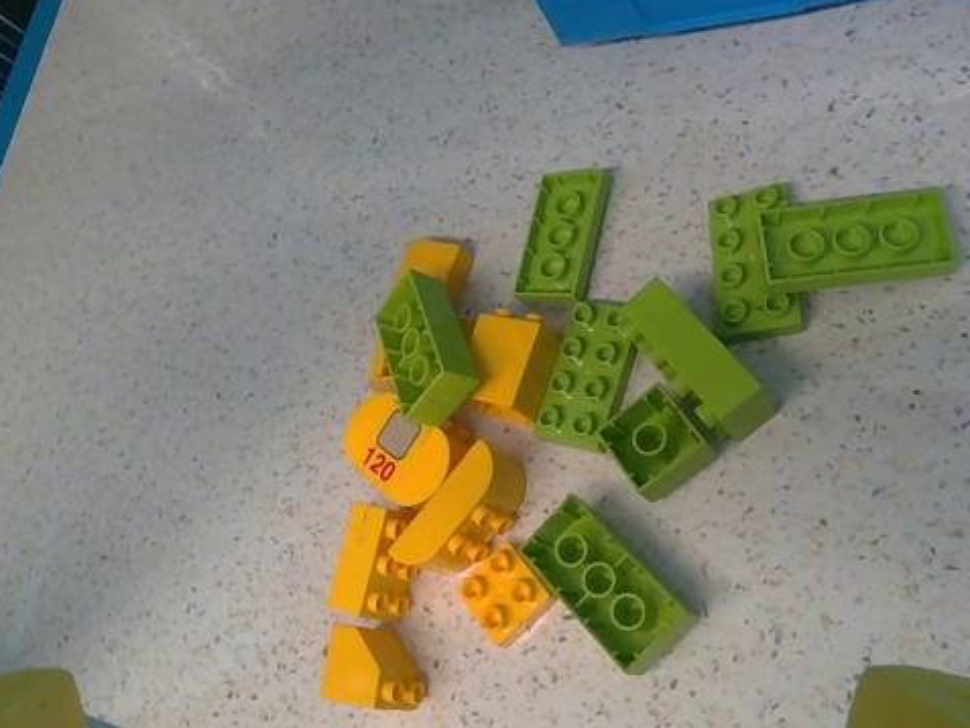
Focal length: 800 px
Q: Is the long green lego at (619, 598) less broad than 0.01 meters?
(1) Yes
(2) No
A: (2) No
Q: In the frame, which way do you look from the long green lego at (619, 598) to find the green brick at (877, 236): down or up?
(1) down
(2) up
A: (2) up
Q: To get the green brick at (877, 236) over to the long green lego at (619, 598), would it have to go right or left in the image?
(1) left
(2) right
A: (1) left
